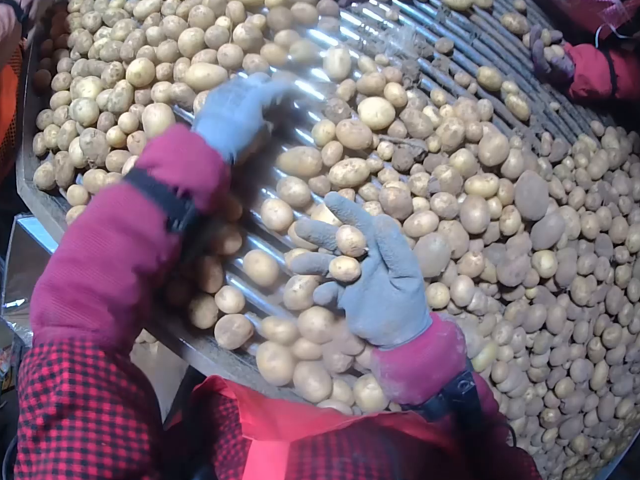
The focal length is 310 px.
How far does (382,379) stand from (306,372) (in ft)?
0.35

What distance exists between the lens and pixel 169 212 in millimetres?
247

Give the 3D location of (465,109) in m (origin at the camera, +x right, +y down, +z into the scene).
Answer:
(0.218, -0.188, 0.385)

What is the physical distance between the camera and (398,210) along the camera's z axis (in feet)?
1.14

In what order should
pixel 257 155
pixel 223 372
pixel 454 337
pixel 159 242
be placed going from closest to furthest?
pixel 159 242 → pixel 454 337 → pixel 223 372 → pixel 257 155

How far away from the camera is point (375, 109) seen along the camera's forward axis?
36.6 cm

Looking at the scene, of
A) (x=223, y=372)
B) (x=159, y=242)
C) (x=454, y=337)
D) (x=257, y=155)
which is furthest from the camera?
(x=257, y=155)

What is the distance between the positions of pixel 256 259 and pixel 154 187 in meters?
0.15

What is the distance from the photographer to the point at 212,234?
34.1 cm

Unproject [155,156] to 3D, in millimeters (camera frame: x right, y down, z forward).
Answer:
(-146, -73, 237)

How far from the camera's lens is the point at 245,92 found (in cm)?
28.3

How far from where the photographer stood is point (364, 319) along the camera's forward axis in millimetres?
295

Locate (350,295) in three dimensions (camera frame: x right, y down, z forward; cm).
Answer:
(3.0, 5.4, 29.7)

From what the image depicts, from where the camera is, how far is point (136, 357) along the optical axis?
55.5 cm

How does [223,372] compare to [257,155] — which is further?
[257,155]

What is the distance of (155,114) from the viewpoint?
1.083ft

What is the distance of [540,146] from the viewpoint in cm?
40.8

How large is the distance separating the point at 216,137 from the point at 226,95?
4.9cm

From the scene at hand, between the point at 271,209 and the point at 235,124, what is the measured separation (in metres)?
0.12

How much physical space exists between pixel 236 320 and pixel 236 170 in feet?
0.61

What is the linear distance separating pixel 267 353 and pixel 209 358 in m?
0.07

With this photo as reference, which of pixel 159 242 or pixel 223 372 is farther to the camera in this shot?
pixel 223 372
